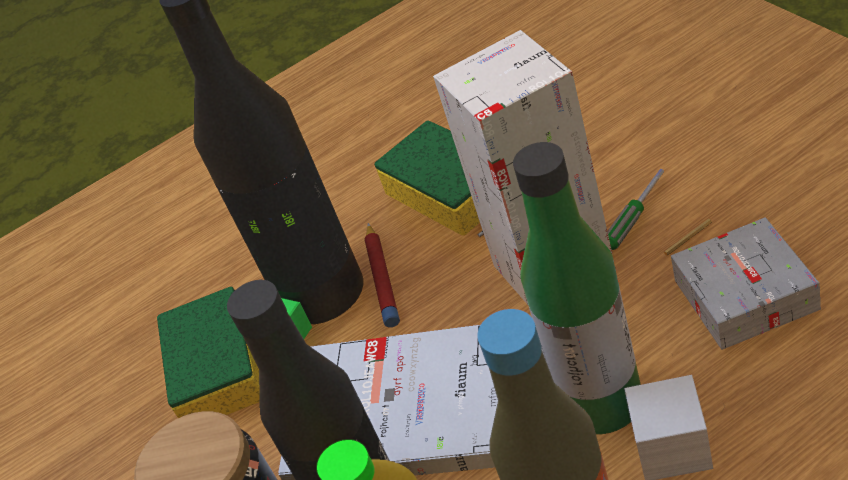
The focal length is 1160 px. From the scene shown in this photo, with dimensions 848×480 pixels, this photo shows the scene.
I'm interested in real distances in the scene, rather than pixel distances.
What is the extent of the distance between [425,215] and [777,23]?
1.251 feet

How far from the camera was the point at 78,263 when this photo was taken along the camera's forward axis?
3.631 feet

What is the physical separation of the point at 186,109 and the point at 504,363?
75.47 inches

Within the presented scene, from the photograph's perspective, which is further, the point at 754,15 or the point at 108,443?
the point at 754,15

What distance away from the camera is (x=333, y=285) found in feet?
3.09

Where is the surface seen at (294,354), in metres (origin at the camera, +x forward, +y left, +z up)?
(0.675, 0.075, -0.067)

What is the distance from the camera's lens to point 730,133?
3.265 ft

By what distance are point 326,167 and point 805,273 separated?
47.3cm

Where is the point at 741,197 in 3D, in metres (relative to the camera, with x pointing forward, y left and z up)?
(0.938, -0.256, 0.034)

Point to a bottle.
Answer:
[298,384]

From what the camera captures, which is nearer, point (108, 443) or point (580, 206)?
point (580, 206)

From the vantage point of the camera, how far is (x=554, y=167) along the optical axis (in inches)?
26.32

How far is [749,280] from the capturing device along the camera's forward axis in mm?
834

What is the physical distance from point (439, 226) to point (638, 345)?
0.23 m

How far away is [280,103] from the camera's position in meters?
0.85

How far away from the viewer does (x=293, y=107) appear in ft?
3.93

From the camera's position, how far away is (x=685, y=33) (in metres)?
1.11

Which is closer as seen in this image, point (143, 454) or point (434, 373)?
point (143, 454)
